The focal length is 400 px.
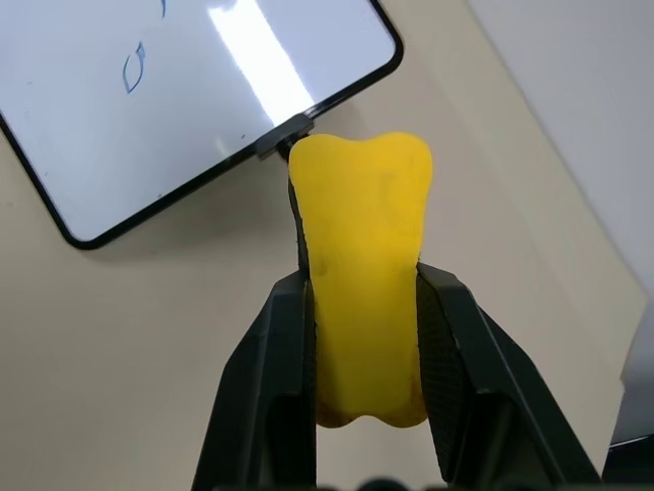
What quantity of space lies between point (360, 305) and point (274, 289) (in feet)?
0.062

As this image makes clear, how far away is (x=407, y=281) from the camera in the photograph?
0.091 meters

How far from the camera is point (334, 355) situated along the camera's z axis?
8.7 centimetres

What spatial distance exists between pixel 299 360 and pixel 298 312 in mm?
13

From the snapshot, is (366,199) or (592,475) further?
(366,199)

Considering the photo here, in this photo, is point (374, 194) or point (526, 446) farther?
point (374, 194)

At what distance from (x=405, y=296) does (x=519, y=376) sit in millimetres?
31

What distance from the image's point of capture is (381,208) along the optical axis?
94 millimetres

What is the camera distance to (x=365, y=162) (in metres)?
0.099

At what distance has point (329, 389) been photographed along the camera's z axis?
3.39 inches

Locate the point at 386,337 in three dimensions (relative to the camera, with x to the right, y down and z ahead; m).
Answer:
(0.014, 0.020, 0.088)

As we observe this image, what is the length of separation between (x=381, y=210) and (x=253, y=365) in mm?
47

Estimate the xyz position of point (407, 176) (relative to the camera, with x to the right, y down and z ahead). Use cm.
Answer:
(2.1, -1.7, 10.1)

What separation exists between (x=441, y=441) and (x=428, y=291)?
28 millimetres

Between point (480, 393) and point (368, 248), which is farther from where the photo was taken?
point (368, 248)

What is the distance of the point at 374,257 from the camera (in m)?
0.091

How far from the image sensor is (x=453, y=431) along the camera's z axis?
0.068m

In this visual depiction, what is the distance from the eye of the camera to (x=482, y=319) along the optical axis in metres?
0.073

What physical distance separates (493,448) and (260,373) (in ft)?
0.128

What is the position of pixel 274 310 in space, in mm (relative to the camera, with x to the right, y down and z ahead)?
(-9, 12, 77)

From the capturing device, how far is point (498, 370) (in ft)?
0.208
